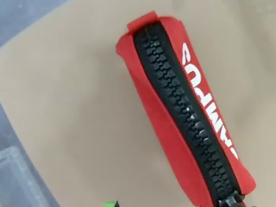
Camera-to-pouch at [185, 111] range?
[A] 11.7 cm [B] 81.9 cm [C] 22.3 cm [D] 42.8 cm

[C]

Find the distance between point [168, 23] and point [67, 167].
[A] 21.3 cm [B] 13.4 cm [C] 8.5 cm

[A]

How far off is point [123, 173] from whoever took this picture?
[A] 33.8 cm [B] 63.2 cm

[A]

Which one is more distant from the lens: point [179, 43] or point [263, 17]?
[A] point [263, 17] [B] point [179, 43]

[A]

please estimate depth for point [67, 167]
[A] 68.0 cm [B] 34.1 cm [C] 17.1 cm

[B]

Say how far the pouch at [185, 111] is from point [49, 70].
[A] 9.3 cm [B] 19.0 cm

[B]

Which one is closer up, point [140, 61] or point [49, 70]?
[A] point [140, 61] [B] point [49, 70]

[A]

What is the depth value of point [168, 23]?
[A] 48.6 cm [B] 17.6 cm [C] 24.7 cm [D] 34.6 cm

[C]

